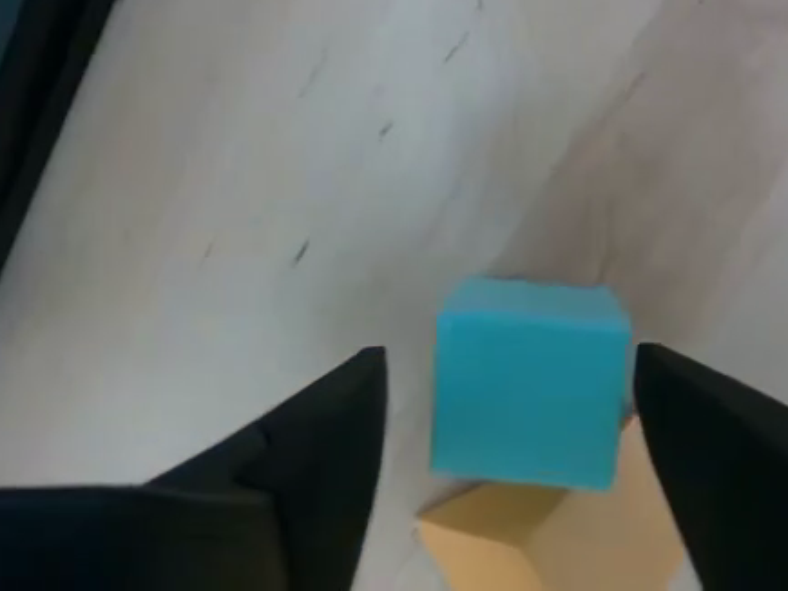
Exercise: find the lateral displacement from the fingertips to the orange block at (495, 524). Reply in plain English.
For the fingers to line up with the orange block at (495, 524), the hand should shift 0.2 centimeters to the left.
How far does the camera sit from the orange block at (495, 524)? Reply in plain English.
The distance from the camera to the orange block at (495, 524) is 11.9 centimeters.
